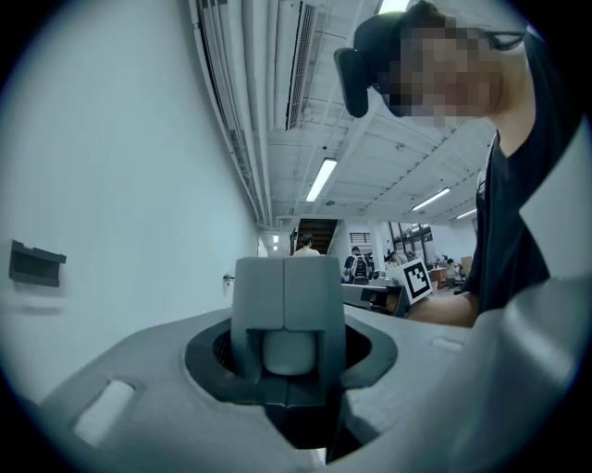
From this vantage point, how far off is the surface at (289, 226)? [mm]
about 4097 mm
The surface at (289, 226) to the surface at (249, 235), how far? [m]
about 1.35 m
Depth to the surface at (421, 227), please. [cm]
about 363 cm
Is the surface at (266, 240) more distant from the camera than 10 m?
no
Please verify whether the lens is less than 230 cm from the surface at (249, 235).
no
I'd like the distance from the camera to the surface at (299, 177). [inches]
about 102 in
